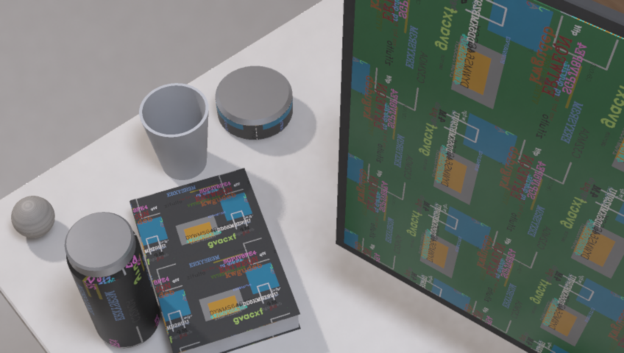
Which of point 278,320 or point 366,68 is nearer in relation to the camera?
point 366,68

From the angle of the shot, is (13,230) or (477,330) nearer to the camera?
(477,330)

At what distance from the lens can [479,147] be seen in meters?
0.620

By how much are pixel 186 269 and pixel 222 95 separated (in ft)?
0.712

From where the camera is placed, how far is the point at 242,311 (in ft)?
2.857

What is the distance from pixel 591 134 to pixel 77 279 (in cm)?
44.3

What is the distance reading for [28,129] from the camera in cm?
201.9

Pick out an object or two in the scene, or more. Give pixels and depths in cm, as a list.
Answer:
- cup [176,118]: 99.0 cm
- can [254,102]: 101.2 cm

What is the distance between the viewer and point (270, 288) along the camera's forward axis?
2.902ft

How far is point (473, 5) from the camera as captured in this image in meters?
0.531

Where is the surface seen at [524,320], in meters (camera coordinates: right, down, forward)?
(0.170, 0.115, 0.745)

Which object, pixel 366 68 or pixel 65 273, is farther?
pixel 65 273

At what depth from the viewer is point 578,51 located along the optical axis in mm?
510

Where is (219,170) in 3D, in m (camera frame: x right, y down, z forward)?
(-0.099, -0.007, 1.003)

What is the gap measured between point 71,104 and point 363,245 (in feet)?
4.563

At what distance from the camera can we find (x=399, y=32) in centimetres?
58.5

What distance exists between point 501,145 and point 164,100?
45.7cm

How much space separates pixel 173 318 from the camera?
0.867 metres
